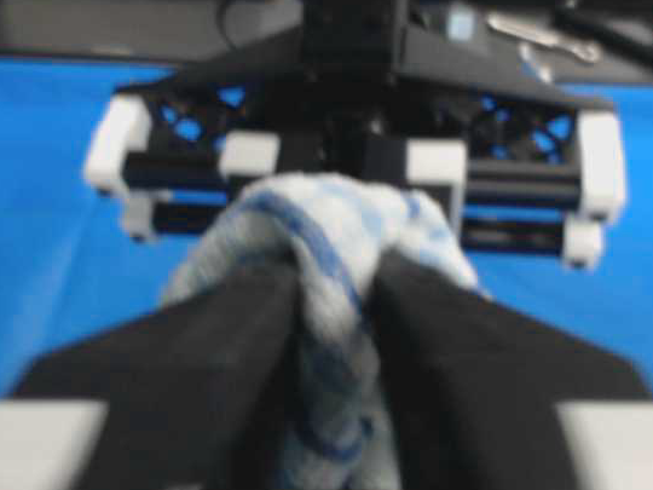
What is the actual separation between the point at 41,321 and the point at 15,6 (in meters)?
0.722

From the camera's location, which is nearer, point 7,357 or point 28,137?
point 7,357

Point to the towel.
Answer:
(319, 219)

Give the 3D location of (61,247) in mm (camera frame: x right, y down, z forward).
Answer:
(-181, 2, 525)

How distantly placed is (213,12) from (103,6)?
108mm

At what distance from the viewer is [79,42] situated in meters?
0.699

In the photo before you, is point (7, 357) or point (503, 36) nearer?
point (7, 357)

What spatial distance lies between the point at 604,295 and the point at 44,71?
2.040 ft

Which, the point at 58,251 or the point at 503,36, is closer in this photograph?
the point at 58,251

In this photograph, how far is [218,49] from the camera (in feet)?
2.298

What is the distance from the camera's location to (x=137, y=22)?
72.7 centimetres

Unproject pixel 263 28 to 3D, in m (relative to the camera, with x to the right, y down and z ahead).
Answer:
(-0.058, -0.197, 0.696)

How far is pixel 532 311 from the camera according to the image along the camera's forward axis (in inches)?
5.44

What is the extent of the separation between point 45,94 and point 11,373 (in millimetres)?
591

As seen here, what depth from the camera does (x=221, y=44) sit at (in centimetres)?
70.6

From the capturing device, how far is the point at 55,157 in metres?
0.584

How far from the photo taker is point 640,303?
11.7cm

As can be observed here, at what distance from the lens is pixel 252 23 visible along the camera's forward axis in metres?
0.730
